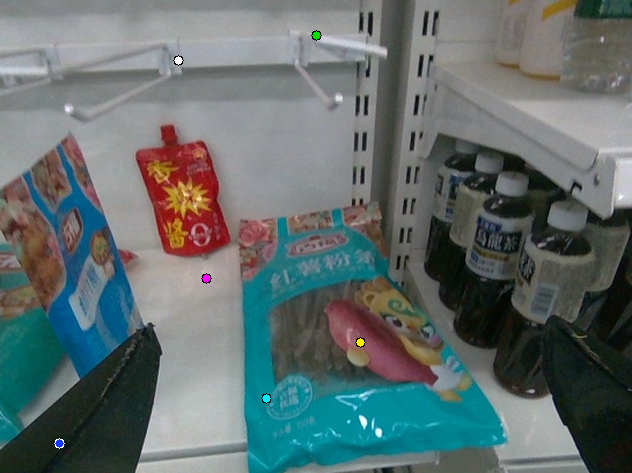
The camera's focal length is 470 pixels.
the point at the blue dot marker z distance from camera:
2.6 inches
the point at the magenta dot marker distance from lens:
23.4 inches
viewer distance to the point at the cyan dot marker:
15.7 inches
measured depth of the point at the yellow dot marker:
16.6 inches
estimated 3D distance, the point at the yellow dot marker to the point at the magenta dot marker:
10.0 inches
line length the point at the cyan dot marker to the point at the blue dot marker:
13.8 inches
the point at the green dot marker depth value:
21.4 inches
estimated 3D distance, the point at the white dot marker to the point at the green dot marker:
6.3 inches
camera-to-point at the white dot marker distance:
20.3 inches
